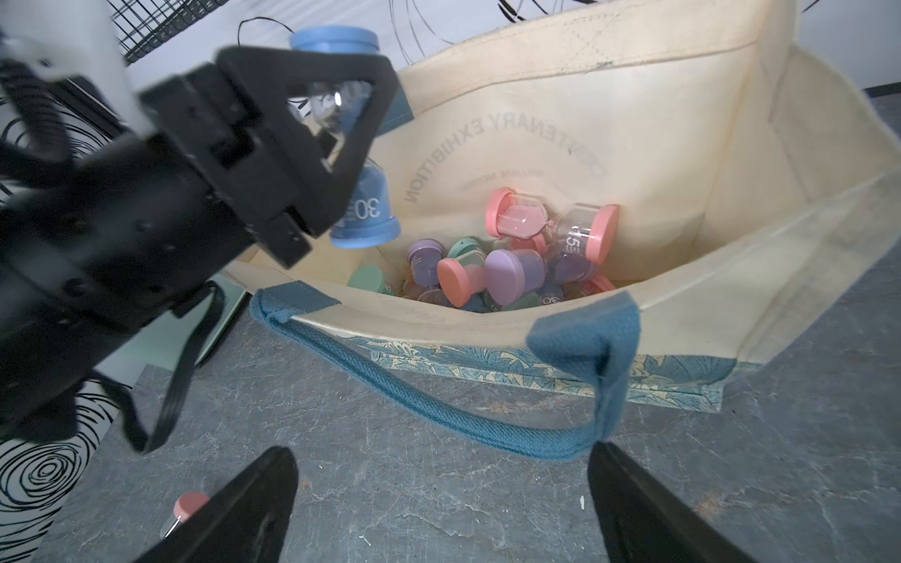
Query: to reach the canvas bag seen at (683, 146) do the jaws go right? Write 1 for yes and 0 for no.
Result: 1
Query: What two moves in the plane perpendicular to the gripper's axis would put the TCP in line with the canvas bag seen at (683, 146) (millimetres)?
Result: 144 mm to the right; 71 mm up.
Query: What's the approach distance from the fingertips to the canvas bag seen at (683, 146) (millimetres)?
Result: Approximately 141 mm.
